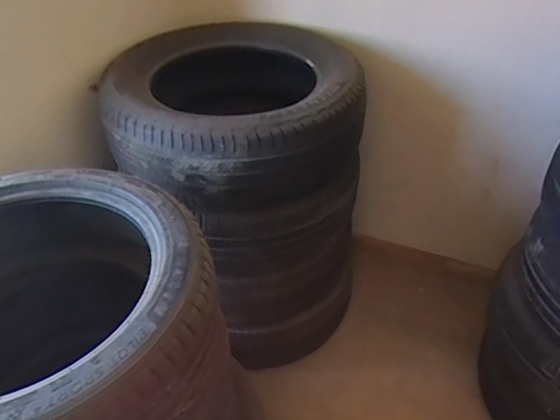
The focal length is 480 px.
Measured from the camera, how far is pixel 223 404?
976 mm

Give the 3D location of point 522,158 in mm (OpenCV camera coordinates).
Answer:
(727, -156, 1454)

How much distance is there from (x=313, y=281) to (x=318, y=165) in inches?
18.20

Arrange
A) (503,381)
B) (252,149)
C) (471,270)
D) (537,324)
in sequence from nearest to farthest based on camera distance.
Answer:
1. (252,149)
2. (537,324)
3. (503,381)
4. (471,270)

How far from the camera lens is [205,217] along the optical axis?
1209 mm

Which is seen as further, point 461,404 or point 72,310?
point 461,404

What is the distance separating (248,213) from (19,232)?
1.688 feet

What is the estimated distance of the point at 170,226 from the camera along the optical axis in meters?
0.854

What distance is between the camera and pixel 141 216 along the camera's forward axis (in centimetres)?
90.1

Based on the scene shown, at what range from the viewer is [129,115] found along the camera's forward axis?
3.714 ft

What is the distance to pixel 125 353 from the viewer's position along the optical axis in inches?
25.81

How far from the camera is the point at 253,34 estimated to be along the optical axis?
57.04 inches

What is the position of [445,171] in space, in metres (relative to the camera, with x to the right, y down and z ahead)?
(0.565, -0.131, 1.651)

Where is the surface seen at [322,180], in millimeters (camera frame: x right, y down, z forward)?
(107, -74, 1229)

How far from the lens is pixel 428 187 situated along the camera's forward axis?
5.648ft

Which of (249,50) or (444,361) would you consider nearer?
(249,50)

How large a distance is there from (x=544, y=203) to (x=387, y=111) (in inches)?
23.45

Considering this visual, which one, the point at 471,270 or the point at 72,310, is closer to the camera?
the point at 72,310

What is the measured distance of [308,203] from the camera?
125.5 centimetres

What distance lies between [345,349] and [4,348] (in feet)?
3.496

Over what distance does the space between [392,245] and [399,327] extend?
31.9 cm

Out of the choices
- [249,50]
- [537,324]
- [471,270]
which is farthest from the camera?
[471,270]

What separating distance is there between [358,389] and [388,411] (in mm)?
115
